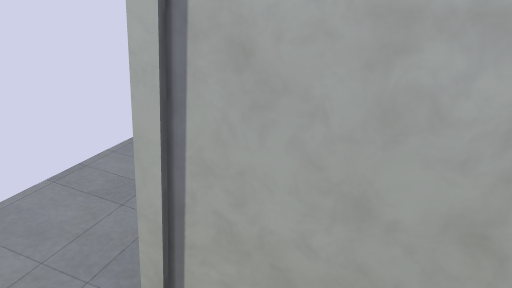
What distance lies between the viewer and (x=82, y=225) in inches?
108.62

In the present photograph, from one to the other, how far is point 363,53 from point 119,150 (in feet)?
11.992

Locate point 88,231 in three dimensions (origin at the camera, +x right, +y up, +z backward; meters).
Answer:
(-1.322, -0.691, -2.701)

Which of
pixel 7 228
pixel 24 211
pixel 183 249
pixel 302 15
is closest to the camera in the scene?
pixel 302 15

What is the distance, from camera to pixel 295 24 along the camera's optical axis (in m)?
0.965

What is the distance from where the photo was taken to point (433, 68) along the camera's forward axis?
34.75 inches

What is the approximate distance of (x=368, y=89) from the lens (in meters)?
0.957

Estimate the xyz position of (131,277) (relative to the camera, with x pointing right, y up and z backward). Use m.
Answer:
(-0.845, -0.906, -2.322)

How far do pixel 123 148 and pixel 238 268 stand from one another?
3146mm

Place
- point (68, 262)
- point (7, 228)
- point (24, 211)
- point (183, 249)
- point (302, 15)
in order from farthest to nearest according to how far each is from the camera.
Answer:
point (24, 211) > point (7, 228) > point (68, 262) > point (183, 249) > point (302, 15)

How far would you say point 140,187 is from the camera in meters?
1.349

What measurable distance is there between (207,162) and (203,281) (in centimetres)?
57.3

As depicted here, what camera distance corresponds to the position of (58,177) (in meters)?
3.375

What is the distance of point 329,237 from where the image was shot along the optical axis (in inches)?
46.06

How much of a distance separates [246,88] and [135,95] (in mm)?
409

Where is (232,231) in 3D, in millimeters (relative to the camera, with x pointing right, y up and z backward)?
(-90, -336, -1314)

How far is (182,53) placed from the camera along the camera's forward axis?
1.123 metres

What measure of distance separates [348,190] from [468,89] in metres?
0.435

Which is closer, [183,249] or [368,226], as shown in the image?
[368,226]

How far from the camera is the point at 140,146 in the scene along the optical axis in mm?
1275

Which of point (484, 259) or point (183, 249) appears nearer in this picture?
point (484, 259)

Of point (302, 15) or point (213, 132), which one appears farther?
point (213, 132)

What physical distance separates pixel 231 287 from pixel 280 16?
1072mm
